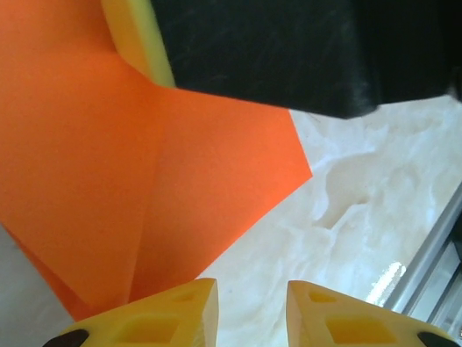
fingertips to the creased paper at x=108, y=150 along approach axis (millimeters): 19
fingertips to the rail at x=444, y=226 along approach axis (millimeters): 109
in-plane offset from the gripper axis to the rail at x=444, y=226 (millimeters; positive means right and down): [120, 54]
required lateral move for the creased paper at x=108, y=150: left
